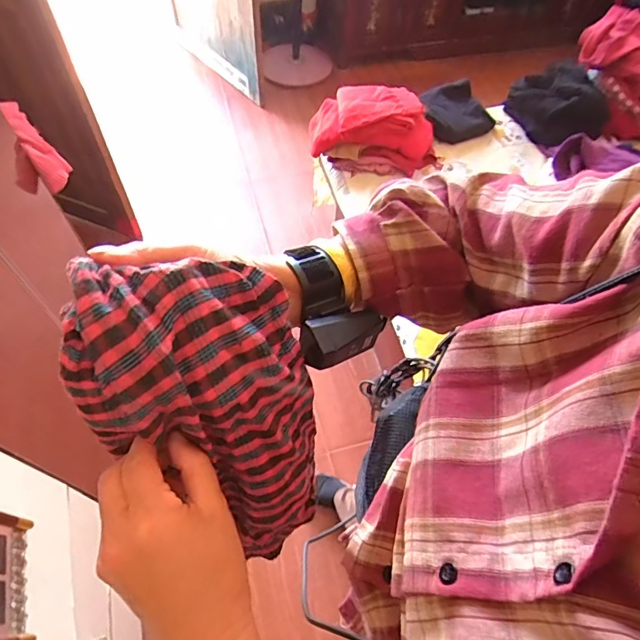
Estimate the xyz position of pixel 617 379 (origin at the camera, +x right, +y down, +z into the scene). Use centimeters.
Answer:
(14.1, 2.8, 22.1)

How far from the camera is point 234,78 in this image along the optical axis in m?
2.276

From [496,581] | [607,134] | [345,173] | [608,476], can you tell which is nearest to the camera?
[608,476]

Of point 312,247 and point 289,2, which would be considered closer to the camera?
point 312,247

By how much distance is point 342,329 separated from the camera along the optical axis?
1.134 ft

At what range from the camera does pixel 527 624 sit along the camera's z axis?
223 mm

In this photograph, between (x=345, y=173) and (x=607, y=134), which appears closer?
(x=345, y=173)

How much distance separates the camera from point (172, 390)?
0.825 ft

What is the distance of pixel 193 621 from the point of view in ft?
0.812

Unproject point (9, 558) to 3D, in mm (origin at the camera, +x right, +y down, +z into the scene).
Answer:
(-412, 316, 618)

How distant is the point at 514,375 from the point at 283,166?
1.915 meters

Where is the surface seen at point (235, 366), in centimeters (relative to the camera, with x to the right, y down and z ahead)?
(-5.0, 2.7, 27.6)

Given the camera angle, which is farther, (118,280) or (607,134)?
(607,134)

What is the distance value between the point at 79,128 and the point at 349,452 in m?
1.307

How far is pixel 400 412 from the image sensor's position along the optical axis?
0.463 metres

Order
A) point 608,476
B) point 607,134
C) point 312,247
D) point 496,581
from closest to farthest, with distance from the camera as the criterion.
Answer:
point 608,476
point 496,581
point 312,247
point 607,134

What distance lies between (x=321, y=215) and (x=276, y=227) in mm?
187

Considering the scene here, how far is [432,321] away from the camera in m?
0.391

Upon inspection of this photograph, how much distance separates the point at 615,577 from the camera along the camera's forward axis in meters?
0.191

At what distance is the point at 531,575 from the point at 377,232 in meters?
0.247

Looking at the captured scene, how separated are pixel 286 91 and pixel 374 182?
1313 millimetres

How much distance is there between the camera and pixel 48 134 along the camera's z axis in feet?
4.822

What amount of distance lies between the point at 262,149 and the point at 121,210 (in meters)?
0.706
